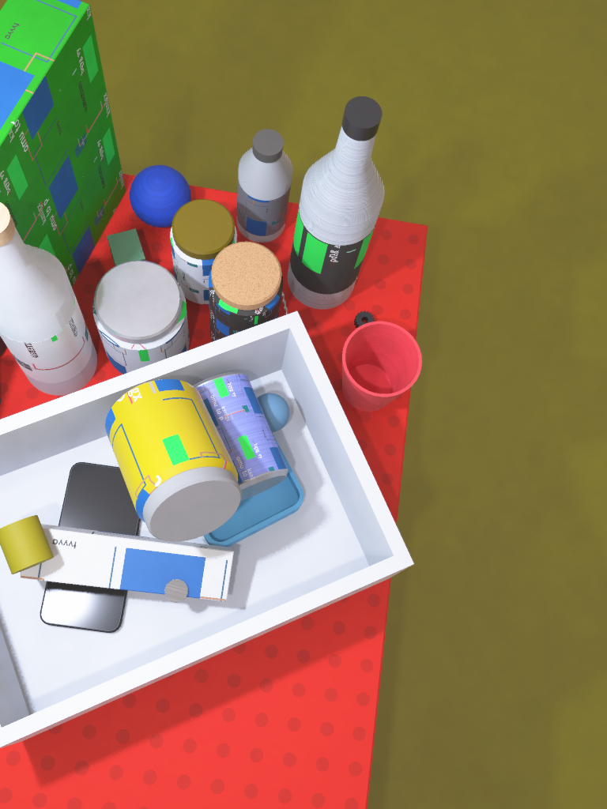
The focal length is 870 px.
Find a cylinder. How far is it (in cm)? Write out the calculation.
Pixel: (24, 544)
Endpoints: (15, 521), (32, 565)
Apparent size = √((32 - 15)² + (565 - 521)²) = 47 px
Physical size ≈ 4.1 cm
Depth = focal length · physical size / apparent size = 870 · 4.1 / 47 = 75.9 cm
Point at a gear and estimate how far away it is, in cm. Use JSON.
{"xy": [363, 317], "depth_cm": 95.3}
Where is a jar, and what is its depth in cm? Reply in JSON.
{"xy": [199, 244], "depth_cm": 84.0}
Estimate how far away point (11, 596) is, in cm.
83.8
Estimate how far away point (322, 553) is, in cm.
87.8
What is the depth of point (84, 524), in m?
0.856
